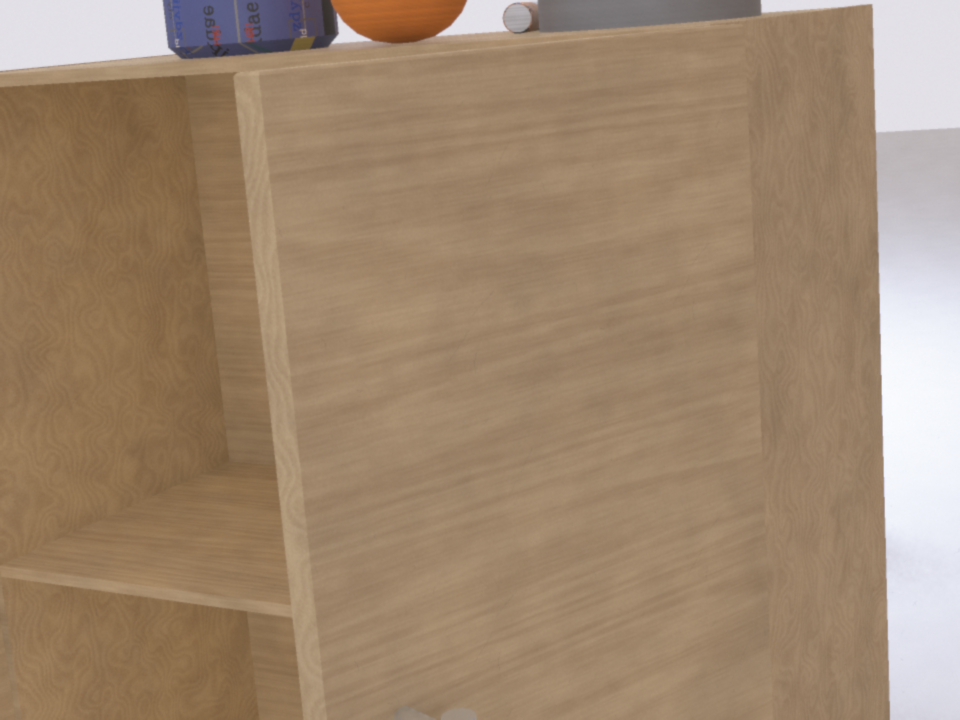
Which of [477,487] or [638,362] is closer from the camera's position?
[477,487]

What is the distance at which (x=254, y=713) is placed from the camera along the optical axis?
41.81 inches

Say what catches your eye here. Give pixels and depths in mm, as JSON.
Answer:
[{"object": "battery", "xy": [521, 17], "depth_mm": 746}]

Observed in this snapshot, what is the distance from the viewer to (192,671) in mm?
1004

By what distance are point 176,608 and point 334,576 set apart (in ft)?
1.703

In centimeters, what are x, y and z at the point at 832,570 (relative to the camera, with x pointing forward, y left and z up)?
(74.4, -16.4, -9.8)

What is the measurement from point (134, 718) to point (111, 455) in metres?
0.162

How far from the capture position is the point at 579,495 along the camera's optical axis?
56.1 centimetres

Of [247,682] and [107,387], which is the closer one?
[107,387]

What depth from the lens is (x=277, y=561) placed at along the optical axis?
82.9cm

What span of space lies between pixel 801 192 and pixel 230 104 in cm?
41.1

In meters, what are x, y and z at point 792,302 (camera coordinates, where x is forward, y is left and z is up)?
(0.678, -0.133, 0.024)

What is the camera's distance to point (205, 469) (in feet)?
3.306

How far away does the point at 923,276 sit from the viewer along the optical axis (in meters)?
2.906

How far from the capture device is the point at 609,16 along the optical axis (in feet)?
2.263

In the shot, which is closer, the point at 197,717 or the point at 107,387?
the point at 107,387

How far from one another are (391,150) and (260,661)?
24.93 inches

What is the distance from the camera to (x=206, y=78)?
96.9 cm
